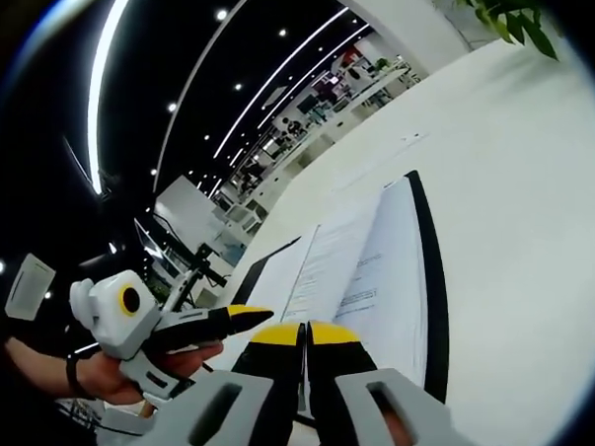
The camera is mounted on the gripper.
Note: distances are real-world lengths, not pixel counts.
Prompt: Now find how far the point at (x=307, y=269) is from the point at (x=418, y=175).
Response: 8.5 inches

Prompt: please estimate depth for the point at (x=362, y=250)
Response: 9.2 inches

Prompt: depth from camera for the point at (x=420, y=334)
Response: 4.3 inches

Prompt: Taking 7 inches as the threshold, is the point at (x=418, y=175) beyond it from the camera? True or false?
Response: true

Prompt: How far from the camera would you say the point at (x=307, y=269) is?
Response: 12.0 inches

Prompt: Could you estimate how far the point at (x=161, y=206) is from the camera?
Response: 164.9 inches

